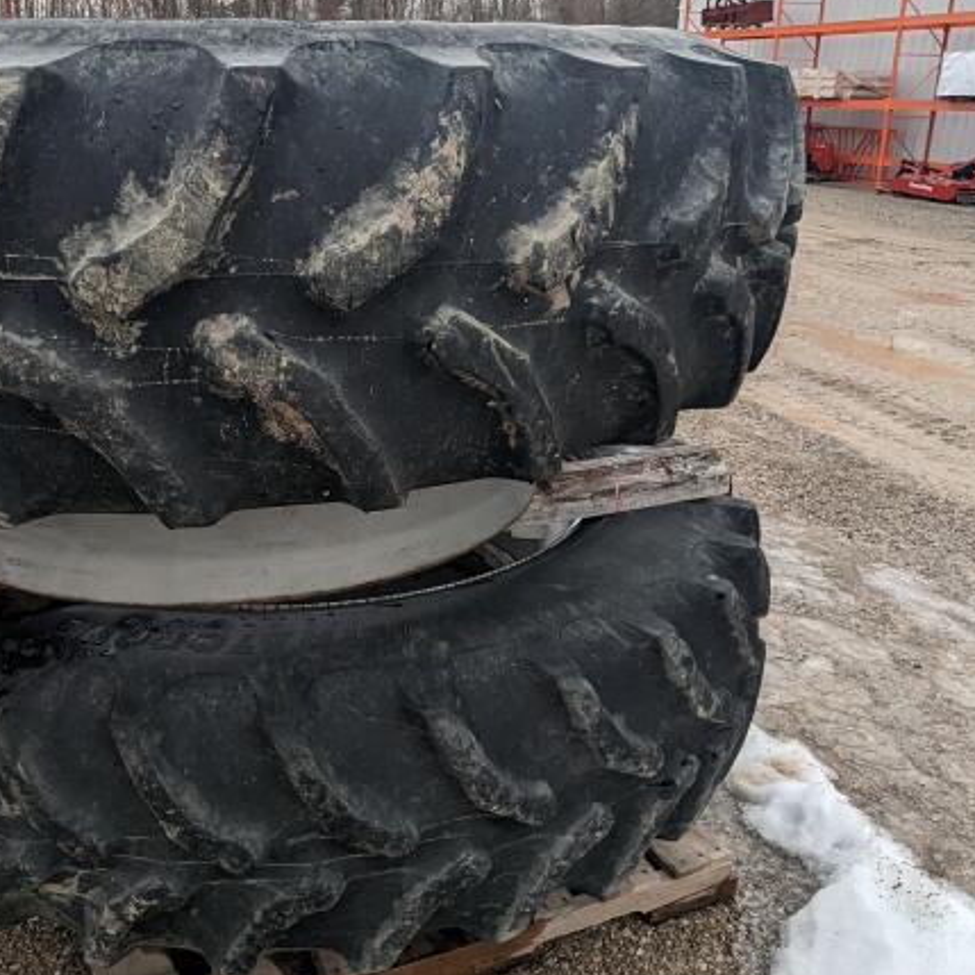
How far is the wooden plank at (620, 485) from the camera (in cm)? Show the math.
Endpoints: (507, 533), (731, 471)
Actual size: about 37.6 cm
Apparent size = sqrt((731 - 507)^2 + (533 - 471)^2) = 232 px
Focal length: about 1180 px
Distance from the camera = focal length * actual size / apparent size = 1180 * 37.6 / 232 = 191.2 cm
